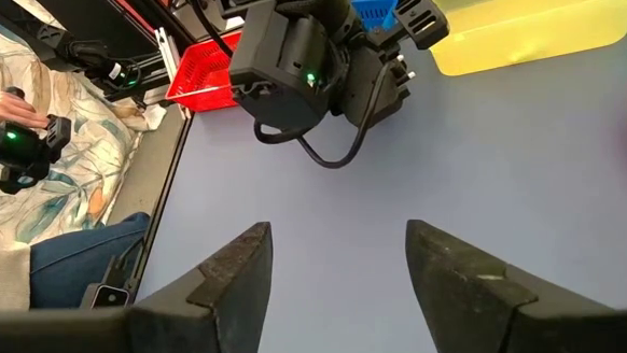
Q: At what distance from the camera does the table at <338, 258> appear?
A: Its depth is about 360 millimeters.
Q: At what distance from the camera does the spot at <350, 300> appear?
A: Its depth is about 335 millimeters.
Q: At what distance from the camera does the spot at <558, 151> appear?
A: Its depth is about 317 millimeters.
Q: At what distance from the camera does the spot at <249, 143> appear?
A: Its depth is about 505 millimeters.
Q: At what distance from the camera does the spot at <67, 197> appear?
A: Its depth is about 1781 millimeters.
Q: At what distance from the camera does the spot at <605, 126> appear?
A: Its depth is about 309 millimeters.
